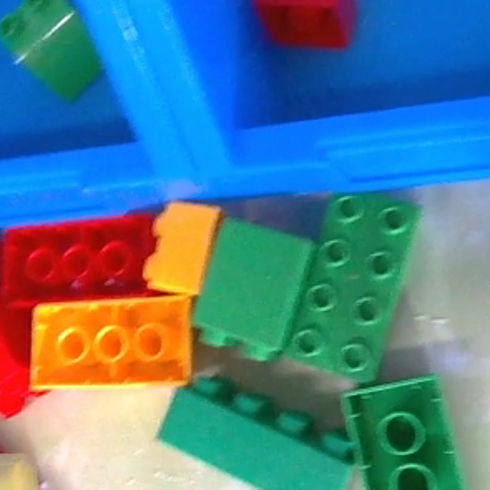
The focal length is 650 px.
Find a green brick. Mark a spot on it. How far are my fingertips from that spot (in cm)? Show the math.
Where the fingertips would meet: pixel (280, 480), depth: about 9.3 cm
Green brick: pixel (236, 432), depth: about 21.0 cm
Ahead = object depth - fingertip depth = 21.0 - 9.3 = 11.7 cm
Right of the fingertips: about -1.2 cm
Down from the fingertips: about 3.0 cm
Distance = sqrt(ahead^2 + right^2 + down^2) = sqrt(11.7^2 + (-1.2)^2 + 3.0^2) = 12.1 cm
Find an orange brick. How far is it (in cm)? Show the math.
Location: (122, 341)
Edge pixels: (109, 300), (112, 384)
Span in the image = sqrt((112 - 109)^2 + (384 - 300)^2) = 84 px
Real span: about 3.1 cm
Distance = focal length * real span / span in the image = 650 * 3.1 / 84 = 24.0 cm
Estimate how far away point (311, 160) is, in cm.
19.7
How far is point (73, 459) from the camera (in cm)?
25.7
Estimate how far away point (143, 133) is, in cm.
19.4
